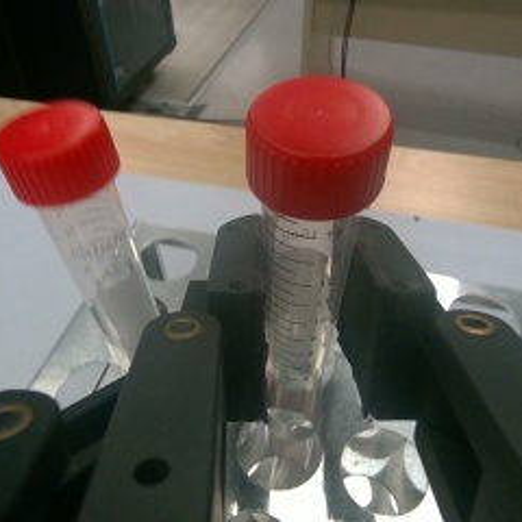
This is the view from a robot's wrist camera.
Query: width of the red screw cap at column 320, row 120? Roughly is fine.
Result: 17 mm.
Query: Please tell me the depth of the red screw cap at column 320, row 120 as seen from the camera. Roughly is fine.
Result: 57 mm.
